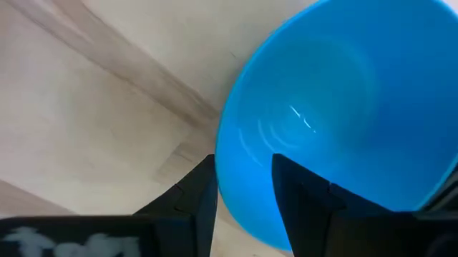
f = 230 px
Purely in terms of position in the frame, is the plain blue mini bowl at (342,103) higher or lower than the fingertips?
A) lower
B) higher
B
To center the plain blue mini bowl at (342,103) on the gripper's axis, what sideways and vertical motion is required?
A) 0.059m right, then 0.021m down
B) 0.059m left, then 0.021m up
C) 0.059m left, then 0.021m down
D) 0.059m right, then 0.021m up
D
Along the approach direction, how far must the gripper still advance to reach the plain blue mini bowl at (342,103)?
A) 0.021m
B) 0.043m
B
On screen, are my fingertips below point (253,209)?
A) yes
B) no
B
